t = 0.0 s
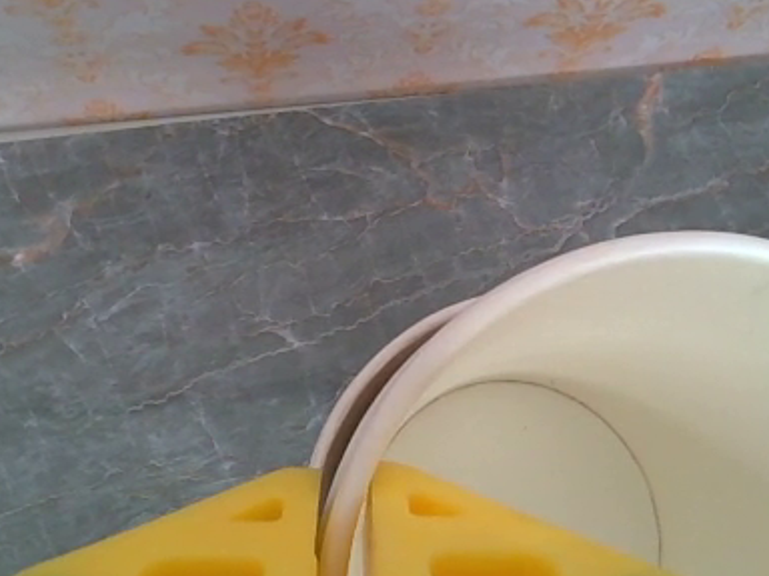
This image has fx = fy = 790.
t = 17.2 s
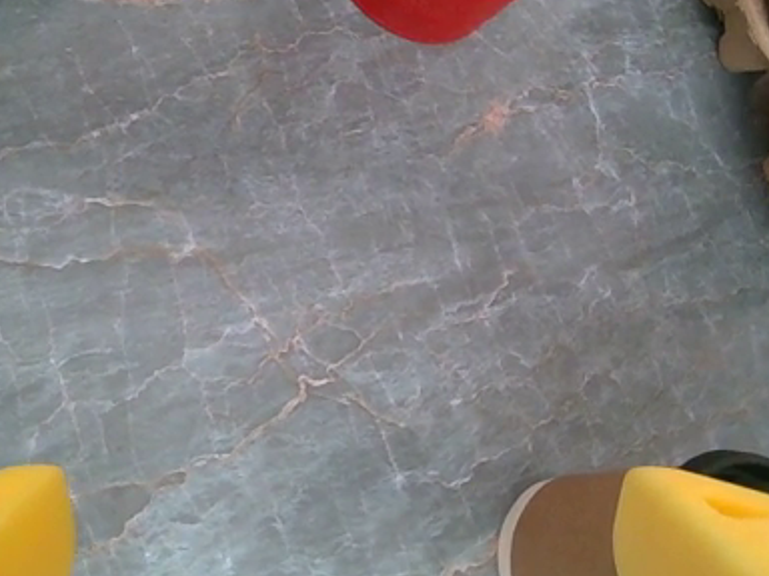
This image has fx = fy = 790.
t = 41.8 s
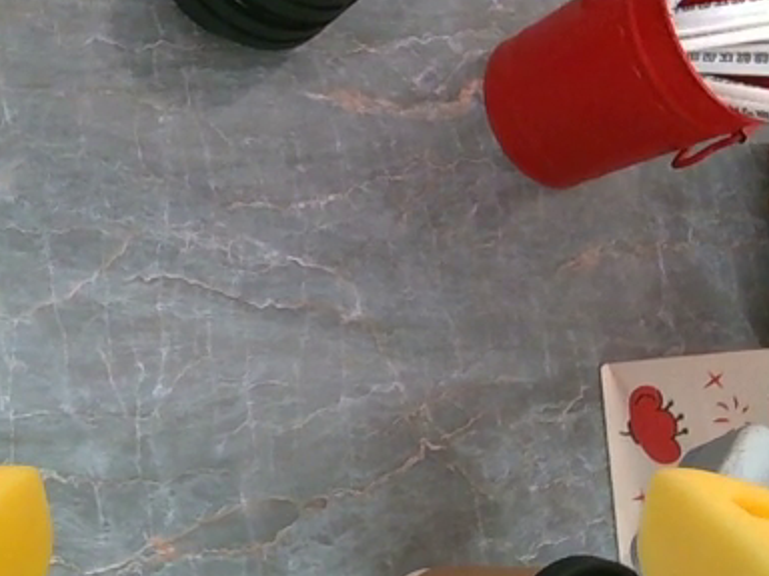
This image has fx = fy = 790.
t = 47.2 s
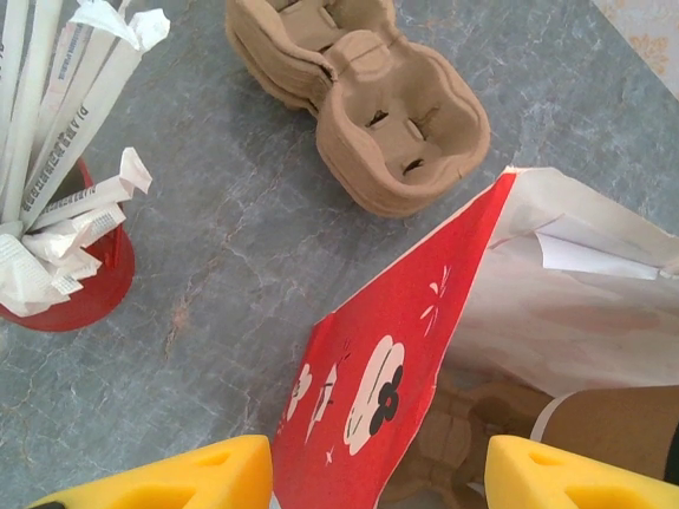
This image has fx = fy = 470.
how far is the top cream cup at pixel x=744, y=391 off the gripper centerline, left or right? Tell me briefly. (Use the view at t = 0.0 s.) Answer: It's 58 millimetres right.
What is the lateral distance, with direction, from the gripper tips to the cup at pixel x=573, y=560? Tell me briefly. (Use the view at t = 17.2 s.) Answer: Roughly 78 millimetres right for the cup at pixel x=573, y=560.
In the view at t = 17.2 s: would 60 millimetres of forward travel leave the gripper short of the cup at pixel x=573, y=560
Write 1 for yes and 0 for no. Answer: 1
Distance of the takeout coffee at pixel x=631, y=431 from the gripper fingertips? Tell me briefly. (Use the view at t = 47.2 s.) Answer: I estimate 122 millimetres.
